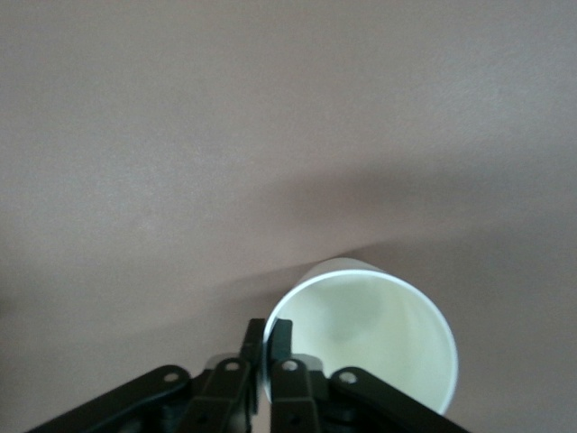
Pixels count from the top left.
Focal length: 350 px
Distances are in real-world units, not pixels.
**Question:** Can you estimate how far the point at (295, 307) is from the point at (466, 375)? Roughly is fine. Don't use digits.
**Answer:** Twelve centimetres.

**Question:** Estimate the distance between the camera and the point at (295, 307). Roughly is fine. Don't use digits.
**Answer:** Twenty-two centimetres.

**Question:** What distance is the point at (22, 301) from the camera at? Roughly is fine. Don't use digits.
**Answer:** Twenty-two centimetres.

